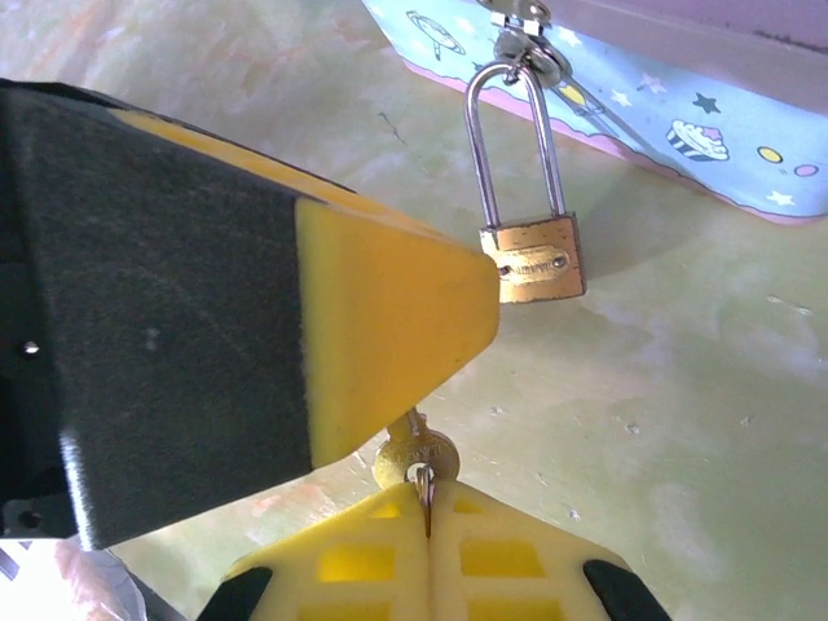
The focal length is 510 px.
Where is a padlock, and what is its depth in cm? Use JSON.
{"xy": [536, 252], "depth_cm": 15.5}
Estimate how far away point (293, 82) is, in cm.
24.7
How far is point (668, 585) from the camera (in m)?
0.138
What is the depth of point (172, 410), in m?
0.062
